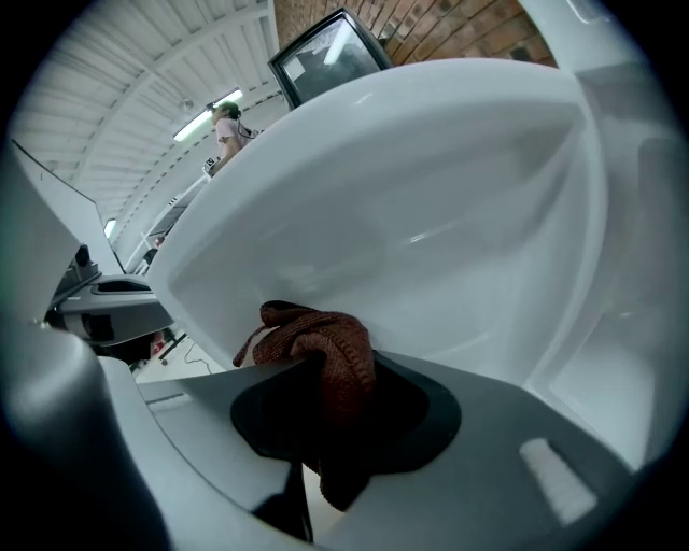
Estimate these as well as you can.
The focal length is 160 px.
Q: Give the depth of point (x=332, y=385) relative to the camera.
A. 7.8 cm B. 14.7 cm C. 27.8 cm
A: A.
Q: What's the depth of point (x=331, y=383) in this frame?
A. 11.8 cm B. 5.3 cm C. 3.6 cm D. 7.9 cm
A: D.
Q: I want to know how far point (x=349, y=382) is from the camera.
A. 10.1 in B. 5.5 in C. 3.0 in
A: C.
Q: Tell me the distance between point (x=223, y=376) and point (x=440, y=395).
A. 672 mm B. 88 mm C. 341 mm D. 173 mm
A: B.
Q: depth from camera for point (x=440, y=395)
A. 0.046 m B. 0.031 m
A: A.
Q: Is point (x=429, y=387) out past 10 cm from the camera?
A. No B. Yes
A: A.
